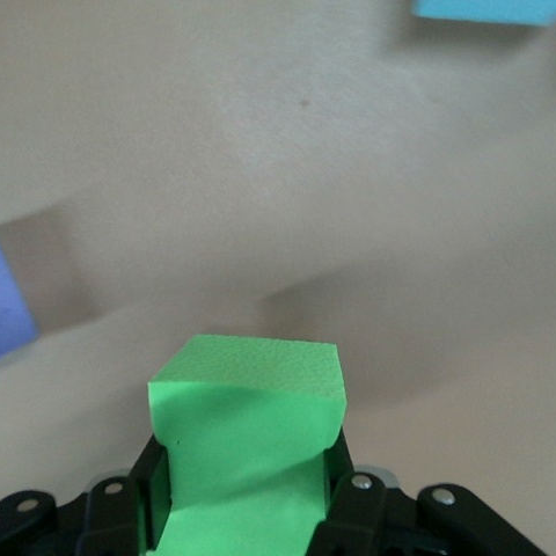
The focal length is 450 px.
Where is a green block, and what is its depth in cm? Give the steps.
Location: (248, 410)
Endpoints: (164, 445), (329, 446)
Size in the image = sqrt((329 - 164)^2 + (446 - 445)^2) = 165 px
Physical size: about 5.0 cm
Depth = focal length * physical size / size in the image = 450 * 5.0 / 165 = 13.6 cm
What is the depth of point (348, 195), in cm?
21.1
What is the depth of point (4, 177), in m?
0.209
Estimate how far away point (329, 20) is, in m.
0.196
